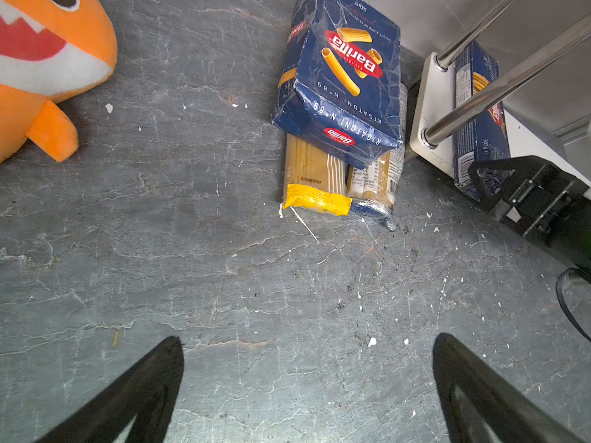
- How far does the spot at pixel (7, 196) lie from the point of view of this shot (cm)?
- around 22.8 cm
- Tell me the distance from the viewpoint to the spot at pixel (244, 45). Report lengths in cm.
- around 34.9 cm
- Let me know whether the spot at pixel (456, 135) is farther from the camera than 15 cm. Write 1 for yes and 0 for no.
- 1
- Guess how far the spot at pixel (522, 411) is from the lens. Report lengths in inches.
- around 2.4 in
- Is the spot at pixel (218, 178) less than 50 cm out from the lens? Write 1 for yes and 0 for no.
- 1
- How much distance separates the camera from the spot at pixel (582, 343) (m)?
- around 0.456 m
